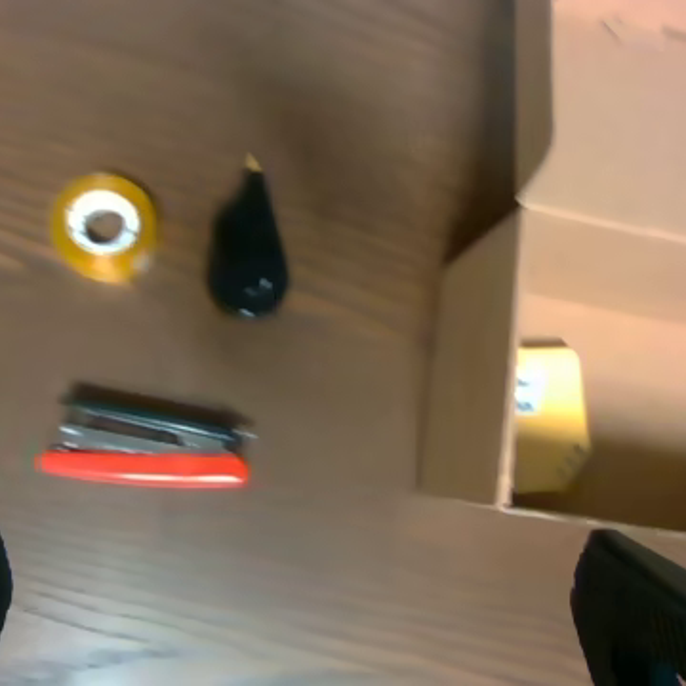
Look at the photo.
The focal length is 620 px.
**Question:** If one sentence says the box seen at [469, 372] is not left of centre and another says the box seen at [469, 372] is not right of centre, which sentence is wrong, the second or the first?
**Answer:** the second

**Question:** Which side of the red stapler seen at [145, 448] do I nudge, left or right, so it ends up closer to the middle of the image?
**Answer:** left

